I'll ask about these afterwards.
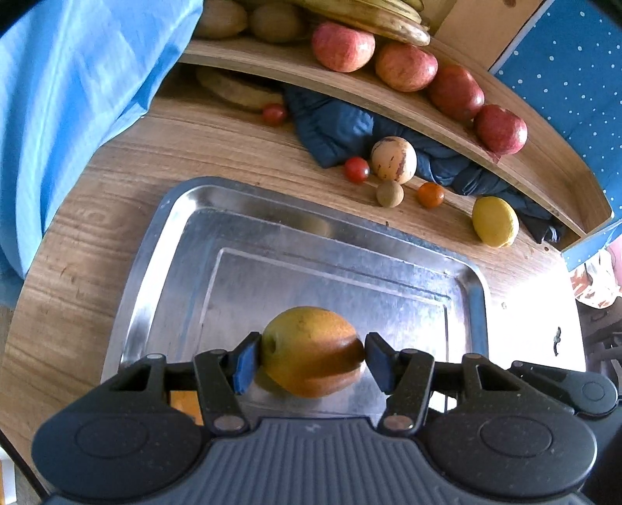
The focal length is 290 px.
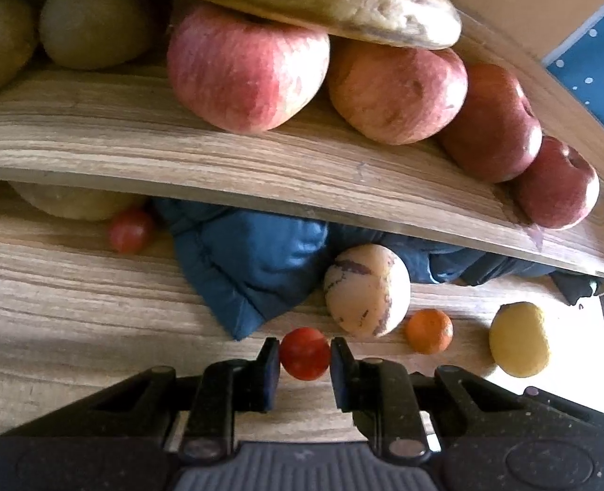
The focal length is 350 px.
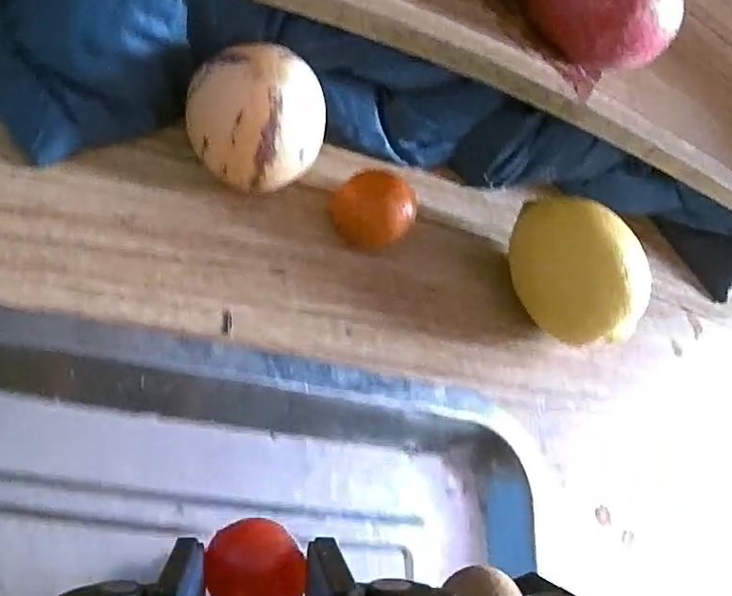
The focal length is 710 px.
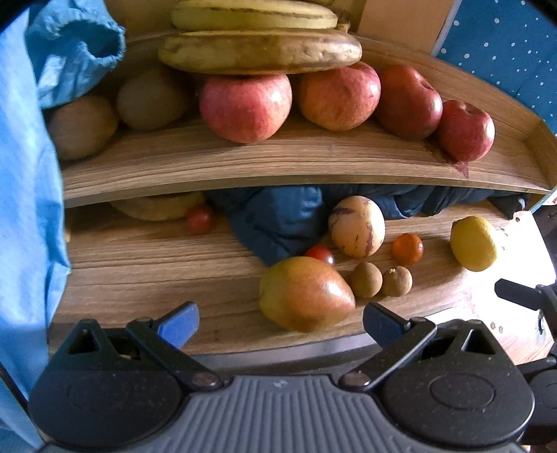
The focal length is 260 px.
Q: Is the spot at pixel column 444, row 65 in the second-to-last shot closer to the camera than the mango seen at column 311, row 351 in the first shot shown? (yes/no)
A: no
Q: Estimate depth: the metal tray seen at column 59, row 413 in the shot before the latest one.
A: approx. 0.180 metres
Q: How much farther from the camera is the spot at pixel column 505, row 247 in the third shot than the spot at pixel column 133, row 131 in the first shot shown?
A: 0.087 metres
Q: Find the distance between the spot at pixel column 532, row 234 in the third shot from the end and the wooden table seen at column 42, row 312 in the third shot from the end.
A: approx. 0.306 metres
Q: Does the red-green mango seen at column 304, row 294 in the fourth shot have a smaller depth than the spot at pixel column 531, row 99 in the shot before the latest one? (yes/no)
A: yes
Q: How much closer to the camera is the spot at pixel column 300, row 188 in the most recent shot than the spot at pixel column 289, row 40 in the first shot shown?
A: 0.040 metres
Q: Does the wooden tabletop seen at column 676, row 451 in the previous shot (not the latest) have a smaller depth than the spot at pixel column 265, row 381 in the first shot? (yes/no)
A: no
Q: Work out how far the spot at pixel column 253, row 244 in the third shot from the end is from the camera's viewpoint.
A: approx. 0.161 metres
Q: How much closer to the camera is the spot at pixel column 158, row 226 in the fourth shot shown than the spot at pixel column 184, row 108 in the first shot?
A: 0.036 metres
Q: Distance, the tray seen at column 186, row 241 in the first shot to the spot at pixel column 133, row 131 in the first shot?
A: approx. 0.144 metres
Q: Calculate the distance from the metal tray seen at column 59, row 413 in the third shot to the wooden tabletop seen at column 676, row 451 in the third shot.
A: approx. 0.274 metres
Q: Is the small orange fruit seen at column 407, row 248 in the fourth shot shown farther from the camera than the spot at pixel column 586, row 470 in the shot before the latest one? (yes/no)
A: no
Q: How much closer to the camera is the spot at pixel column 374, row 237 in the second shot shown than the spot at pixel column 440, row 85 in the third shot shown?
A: 0.088 metres
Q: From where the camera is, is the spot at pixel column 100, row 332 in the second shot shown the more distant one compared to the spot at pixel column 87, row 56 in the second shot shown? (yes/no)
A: yes
